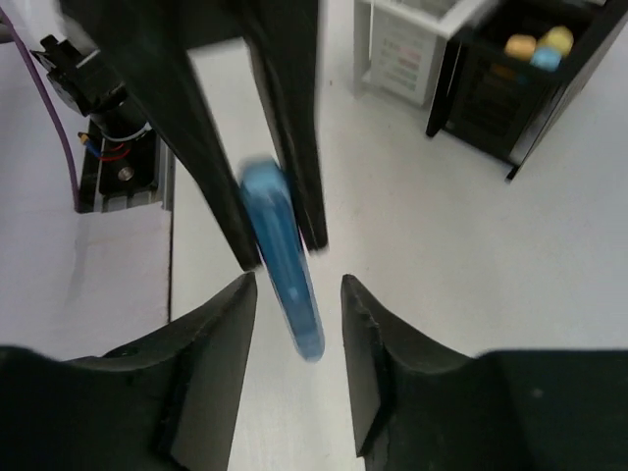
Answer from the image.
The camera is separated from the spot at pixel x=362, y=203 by 0.418 m.
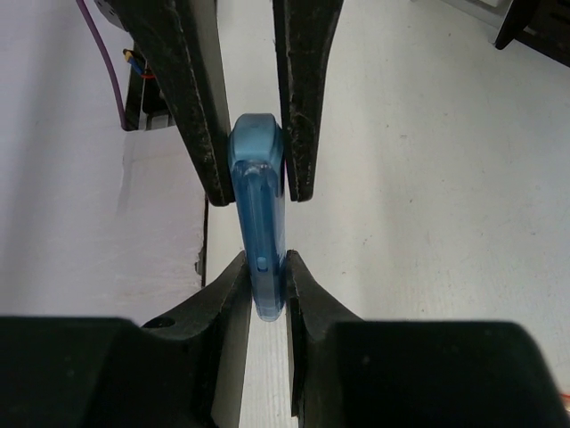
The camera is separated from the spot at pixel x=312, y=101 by 0.072 m.
